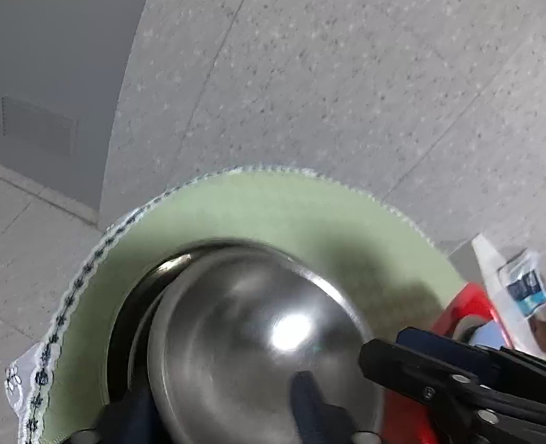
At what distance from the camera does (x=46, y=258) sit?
3.404 feet

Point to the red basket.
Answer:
[471, 300]

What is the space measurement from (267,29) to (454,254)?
3.232ft

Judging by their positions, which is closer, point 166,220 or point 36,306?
point 166,220

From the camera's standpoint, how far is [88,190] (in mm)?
1259

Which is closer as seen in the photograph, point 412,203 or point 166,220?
point 166,220

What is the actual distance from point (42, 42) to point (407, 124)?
1.233 m

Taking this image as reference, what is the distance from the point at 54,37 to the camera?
807mm

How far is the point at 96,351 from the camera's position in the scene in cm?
17.6

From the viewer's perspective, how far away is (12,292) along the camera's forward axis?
88.0 centimetres

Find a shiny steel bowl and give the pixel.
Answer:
[252,362]

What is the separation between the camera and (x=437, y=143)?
874mm

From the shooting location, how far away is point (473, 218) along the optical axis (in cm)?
100.6

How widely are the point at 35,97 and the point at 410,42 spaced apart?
1307mm

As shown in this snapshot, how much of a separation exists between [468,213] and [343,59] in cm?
65.7

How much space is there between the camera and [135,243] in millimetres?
252

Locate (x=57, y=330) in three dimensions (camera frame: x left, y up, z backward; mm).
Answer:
(139, -65, -167)

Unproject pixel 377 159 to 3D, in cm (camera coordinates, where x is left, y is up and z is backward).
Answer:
(-32.4, 20.1, -95.3)
